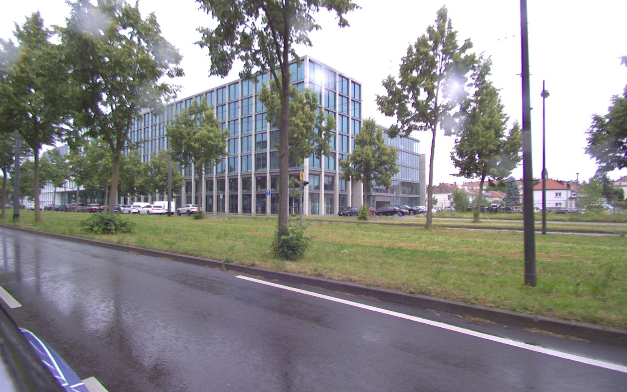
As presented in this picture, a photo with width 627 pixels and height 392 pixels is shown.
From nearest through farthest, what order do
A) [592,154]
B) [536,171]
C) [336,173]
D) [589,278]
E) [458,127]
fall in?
1. [536,171]
2. [589,278]
3. [458,127]
4. [592,154]
5. [336,173]

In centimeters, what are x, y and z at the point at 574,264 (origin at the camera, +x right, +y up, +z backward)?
(628, -159, -770)

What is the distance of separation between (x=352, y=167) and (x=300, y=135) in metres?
11.3

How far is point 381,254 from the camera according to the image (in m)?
9.79

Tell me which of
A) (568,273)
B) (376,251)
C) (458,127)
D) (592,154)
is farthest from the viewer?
(592,154)

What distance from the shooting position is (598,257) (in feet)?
28.6

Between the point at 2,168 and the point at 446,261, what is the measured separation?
1204 inches

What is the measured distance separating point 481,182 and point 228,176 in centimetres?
4750

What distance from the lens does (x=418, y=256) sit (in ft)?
30.1

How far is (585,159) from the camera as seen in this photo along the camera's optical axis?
23174 mm

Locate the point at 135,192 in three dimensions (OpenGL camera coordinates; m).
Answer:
(-32.76, 0.38, -61.73)

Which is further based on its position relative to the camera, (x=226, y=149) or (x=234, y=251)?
(x=226, y=149)

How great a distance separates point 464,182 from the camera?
2710 cm

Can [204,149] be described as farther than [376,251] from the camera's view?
Yes

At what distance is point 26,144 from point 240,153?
1585 inches

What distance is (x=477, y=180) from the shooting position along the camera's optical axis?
1005 inches

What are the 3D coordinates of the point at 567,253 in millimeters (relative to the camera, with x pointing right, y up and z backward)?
(7828, -1730, -9845)

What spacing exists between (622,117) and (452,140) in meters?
12.5

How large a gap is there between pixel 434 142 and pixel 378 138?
15457 millimetres

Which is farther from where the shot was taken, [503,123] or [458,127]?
[503,123]

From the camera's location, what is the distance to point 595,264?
800 cm

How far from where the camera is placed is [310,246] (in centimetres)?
747

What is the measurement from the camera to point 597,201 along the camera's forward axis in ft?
139
